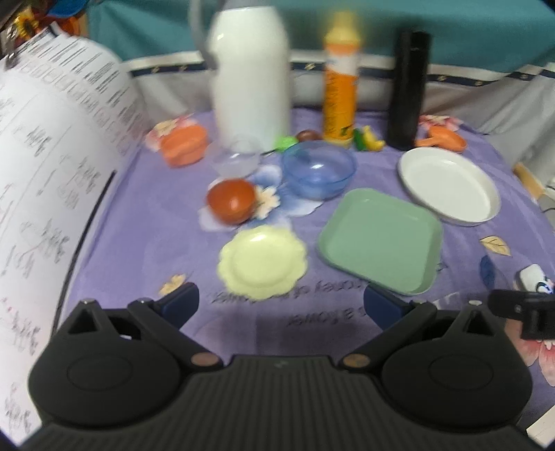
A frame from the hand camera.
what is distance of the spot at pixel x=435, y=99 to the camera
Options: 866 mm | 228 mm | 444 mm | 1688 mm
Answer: 444 mm
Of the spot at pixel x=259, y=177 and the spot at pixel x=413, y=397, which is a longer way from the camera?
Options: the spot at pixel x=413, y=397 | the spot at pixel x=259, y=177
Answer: the spot at pixel x=259, y=177
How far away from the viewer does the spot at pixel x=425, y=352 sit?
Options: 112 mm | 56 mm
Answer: 56 mm
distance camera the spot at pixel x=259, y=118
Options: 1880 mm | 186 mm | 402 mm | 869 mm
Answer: 402 mm
